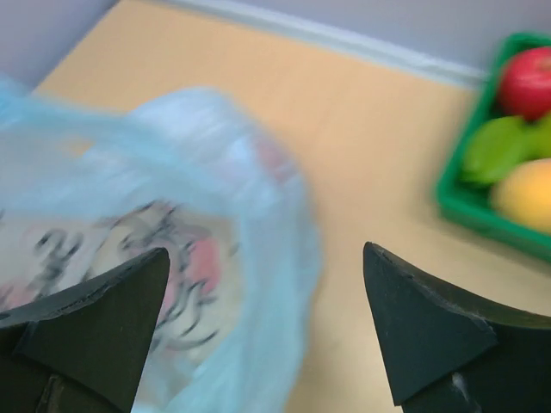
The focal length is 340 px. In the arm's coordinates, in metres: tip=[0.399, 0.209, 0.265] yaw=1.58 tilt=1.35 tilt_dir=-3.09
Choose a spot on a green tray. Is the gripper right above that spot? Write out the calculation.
Green tray: pixel (463, 204)
Going straight down, the gripper lands at: (308, 327)
Offset right in the picture ≈ 0.157 m
Offset up in the picture ≈ 0.098 m
Picture right, in the arm's axes = (cos(yaw), sin(yaw)) = (cos(1.58), sin(1.58)) = (-0.009, 1.000)
Picture up, in the arm's axes = (-sin(yaw), cos(yaw)) = (-1.000, -0.009)
Move = offset right × picture right + offset up × picture up = 0.157 × (-0.009, 1.000) + 0.098 × (-1.000, -0.009) = (-0.099, 0.156) m
New position = tip + move = (0.399, 0.209) + (-0.099, 0.156) = (0.300, 0.365) m
Length of the move = √((-0.099)² + 0.156²) = 0.185 m
Lined up (within 0.02 m)? 0.185 ≥ 0.02, so no
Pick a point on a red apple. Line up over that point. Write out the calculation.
Red apple: pixel (525, 88)
Going straight down, the gripper lands at: (308, 327)
Offset right in the picture ≈ 0.248 m
Offset up in the picture ≈ 0.226 m
Picture right, in the arm's axes = (cos(yaw), sin(yaw)) = (cos(1.58), sin(1.58)) = (-0.009, 1.000)
Picture up, in the arm's axes = (-sin(yaw), cos(yaw)) = (-1.000, -0.009)
Move = offset right × picture right + offset up × picture up = 0.248 × (-0.009, 1.000) + 0.226 × (-1.000, -0.009) = (-0.228, 0.246) m
New position = tip + move = (0.399, 0.209) + (-0.228, 0.246) = (0.171, 0.455) m
Length of the move = √((-0.228)² + 0.246²) = 0.335 m
Lined up before the move (within 0.02 m)? 0.335 ≥ 0.02, so no
